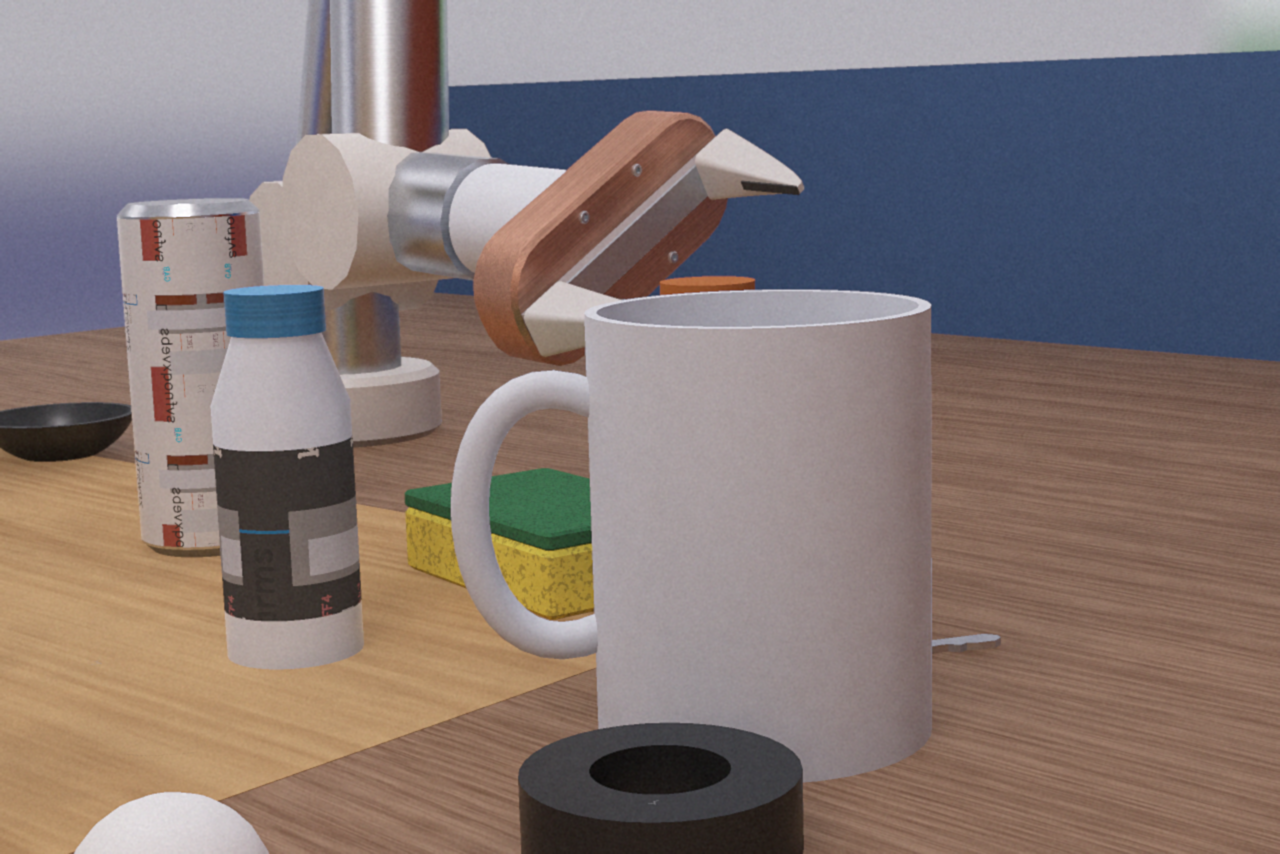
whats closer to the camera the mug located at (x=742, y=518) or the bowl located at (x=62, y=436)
The mug.
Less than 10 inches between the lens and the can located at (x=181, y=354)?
No.
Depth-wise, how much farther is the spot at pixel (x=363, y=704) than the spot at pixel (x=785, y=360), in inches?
3.5 inches.
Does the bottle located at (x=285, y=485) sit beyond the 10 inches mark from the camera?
Yes.
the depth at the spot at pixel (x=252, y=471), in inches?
22.1 inches.
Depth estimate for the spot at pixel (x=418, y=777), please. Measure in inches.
18.7 inches.
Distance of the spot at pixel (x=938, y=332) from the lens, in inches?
52.2 inches.
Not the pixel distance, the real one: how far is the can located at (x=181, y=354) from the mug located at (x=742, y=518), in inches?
12.6 inches.
